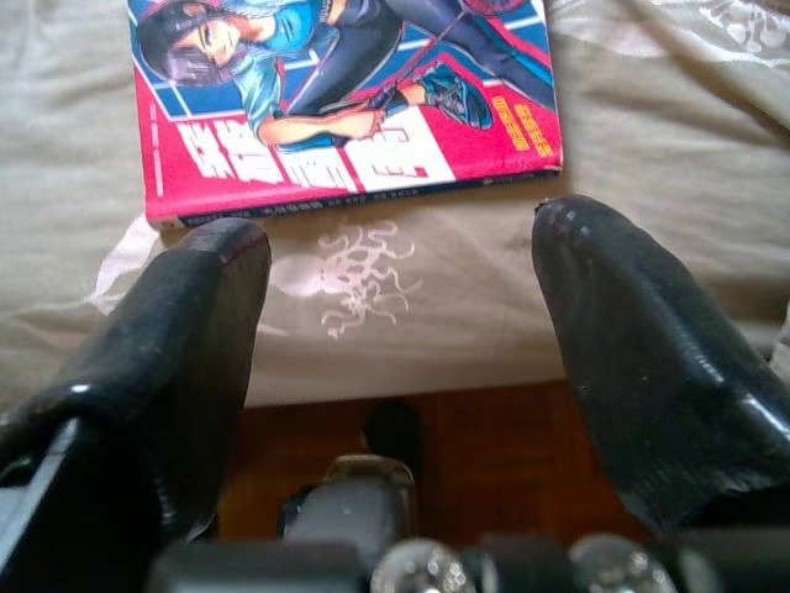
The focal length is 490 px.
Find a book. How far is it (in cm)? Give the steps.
Position in the image: (280, 105)
Opposite edges: (138, 115), (552, 78)
Span in the image = √((552 − 138)² + (115 − 78)²) = 416 px
Physical span ≈ 21.4 cm
Depth = focal length × physical span ÷ span in the image = 490 × 21.4 ÷ 416 = 25.2 cm
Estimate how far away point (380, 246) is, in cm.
25.5
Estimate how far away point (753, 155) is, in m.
0.236
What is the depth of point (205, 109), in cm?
25.9
